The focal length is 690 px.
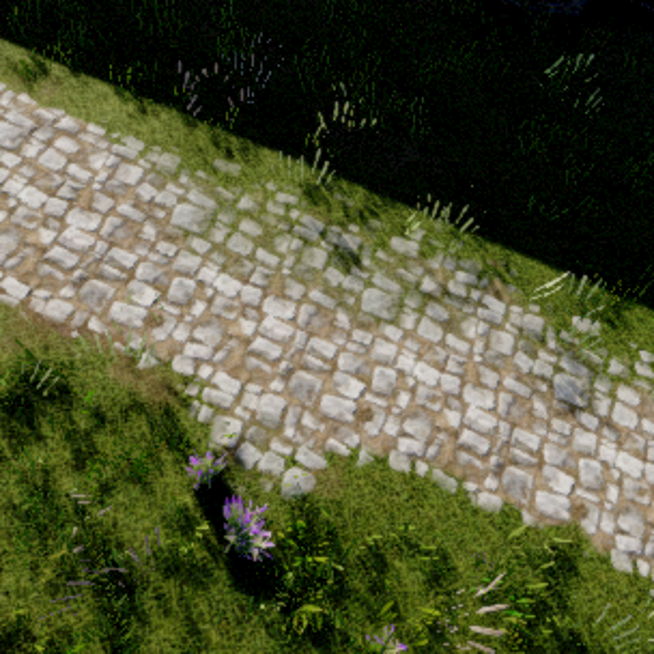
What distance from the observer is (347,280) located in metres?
9.25

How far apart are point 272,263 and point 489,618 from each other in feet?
16.2

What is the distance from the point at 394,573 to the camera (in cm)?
741

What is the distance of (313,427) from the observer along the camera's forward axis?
806 centimetres

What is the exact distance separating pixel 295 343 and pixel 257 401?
950 millimetres

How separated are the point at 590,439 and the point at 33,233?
295 inches

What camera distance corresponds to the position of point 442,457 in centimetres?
822

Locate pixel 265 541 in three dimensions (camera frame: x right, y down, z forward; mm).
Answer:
(-607, 2105, 6855)

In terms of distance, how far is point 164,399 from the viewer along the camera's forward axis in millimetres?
7837

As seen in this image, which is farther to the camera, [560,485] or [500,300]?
[500,300]

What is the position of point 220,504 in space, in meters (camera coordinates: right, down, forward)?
(-1.14, 1.88, 7.38)

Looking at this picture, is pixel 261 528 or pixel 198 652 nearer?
pixel 198 652

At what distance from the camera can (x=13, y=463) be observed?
279 inches

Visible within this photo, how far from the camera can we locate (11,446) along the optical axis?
7182mm

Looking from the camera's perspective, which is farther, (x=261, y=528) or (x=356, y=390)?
(x=356, y=390)

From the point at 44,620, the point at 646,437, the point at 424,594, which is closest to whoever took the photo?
the point at 44,620

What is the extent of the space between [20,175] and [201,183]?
7.67ft

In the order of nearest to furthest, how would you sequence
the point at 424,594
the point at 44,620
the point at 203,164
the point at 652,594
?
the point at 44,620
the point at 424,594
the point at 652,594
the point at 203,164

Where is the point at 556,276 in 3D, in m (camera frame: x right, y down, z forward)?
(3.33, -0.75, 10.01)

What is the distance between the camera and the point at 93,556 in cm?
686

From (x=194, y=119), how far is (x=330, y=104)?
2.15 metres

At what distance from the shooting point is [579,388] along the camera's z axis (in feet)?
30.2

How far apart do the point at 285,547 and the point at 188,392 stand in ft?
6.73
